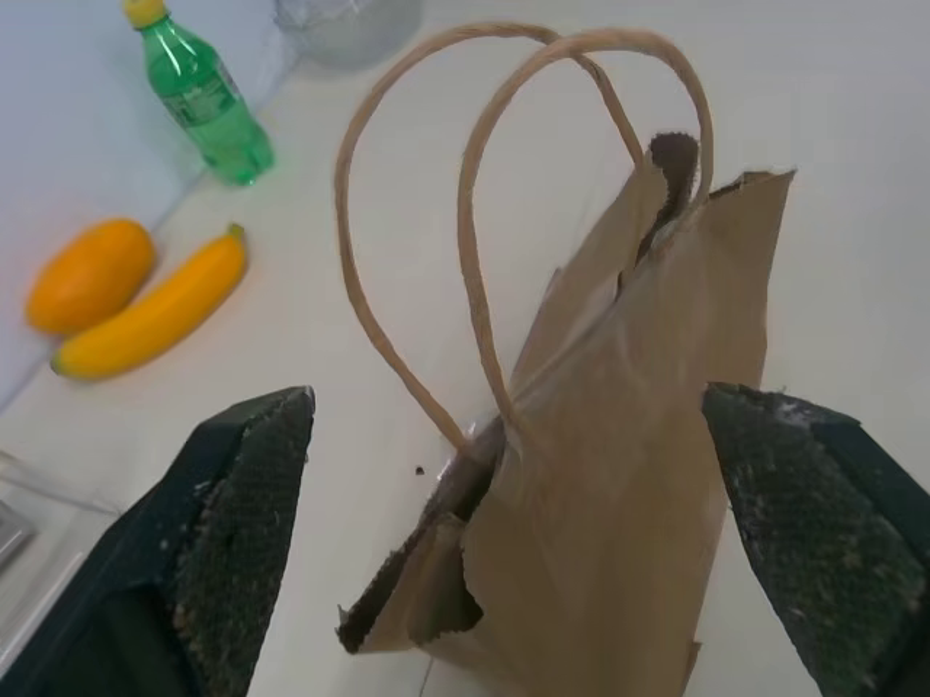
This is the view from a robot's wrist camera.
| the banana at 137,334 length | 15.4 cm |
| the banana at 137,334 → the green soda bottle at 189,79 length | 21.6 cm |
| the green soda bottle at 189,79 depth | 46.3 cm |
